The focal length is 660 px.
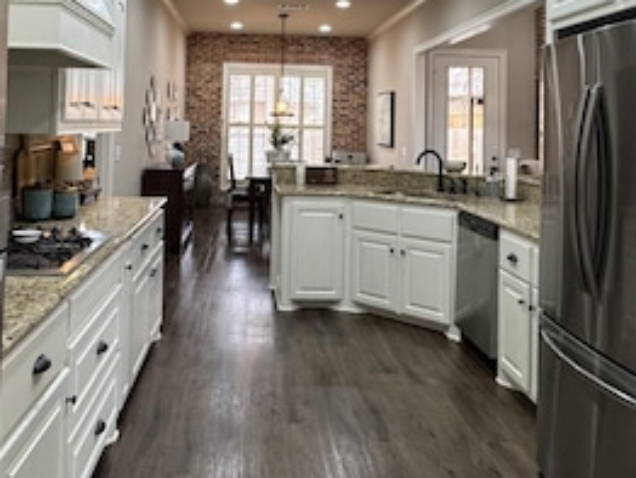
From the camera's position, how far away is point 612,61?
202 cm

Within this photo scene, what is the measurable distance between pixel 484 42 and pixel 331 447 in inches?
246

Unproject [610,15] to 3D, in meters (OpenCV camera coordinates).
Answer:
(0.96, -0.74, 2.13)

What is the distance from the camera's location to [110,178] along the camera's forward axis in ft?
16.4

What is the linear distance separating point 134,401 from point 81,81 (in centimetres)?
156

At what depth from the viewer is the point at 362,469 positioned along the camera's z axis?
2.91 meters

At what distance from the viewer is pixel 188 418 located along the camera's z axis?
127 inches

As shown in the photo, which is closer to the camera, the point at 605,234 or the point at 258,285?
the point at 605,234

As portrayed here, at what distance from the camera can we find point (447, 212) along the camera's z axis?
441 centimetres

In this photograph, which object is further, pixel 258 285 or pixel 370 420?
pixel 258 285

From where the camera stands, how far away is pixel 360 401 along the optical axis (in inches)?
140

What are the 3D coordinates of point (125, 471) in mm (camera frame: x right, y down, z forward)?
(-760, 863, 2750)

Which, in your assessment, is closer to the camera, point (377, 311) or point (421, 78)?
point (377, 311)

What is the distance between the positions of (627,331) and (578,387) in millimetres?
364

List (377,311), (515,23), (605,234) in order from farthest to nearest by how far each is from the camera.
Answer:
(515,23) > (377,311) > (605,234)

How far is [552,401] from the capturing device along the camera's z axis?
263cm

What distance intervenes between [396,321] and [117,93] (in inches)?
99.0

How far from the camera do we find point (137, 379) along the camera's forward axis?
3611 millimetres

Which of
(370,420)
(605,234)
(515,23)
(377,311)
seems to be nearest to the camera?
(605,234)

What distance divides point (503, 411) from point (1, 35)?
301 cm

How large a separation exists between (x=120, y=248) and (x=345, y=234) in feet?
8.10

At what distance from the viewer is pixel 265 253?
24.0 ft

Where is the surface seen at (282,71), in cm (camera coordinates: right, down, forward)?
(-61, -282, 1065)
